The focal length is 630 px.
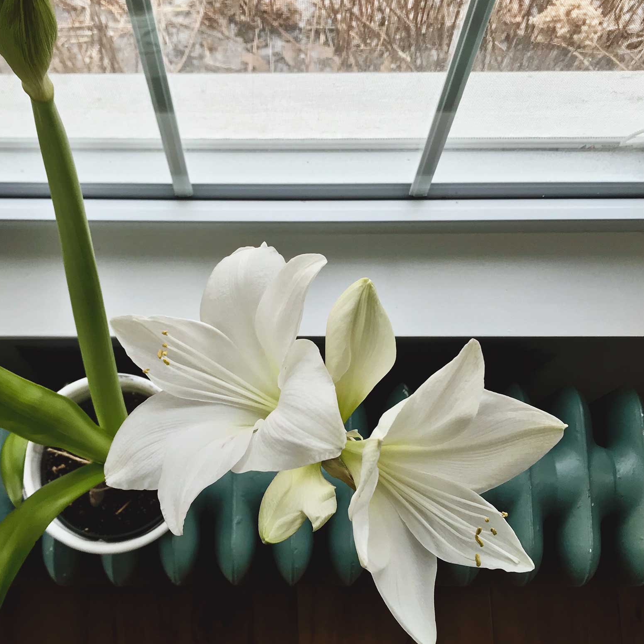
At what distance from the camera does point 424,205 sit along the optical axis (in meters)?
0.89

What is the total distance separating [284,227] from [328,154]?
12 cm

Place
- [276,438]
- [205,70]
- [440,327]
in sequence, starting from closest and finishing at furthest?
[276,438], [205,70], [440,327]

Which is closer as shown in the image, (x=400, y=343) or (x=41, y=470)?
(x=41, y=470)

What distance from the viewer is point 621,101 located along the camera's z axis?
2.66ft

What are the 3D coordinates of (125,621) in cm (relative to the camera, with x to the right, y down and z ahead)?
(-35, 54, 112)

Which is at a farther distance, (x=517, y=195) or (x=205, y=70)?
(x=517, y=195)

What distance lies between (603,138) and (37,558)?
3.76ft

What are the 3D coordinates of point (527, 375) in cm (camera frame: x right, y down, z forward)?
(35, 9, 111)

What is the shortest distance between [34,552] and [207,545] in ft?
1.03

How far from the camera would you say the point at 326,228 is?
2.89ft

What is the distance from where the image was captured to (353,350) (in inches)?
16.4

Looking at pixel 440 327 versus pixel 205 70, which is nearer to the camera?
pixel 205 70

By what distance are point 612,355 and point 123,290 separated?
0.78 metres

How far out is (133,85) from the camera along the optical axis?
29.3 inches

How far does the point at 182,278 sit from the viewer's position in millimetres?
868

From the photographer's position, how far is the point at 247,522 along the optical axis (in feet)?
2.86

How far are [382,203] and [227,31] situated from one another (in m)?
0.31

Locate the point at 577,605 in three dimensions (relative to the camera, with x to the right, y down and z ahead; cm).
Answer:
(47, 53, 120)

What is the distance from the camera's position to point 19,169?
861 millimetres

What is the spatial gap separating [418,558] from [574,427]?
0.58 metres

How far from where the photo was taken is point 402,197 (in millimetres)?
895

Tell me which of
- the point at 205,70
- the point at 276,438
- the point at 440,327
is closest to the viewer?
the point at 276,438
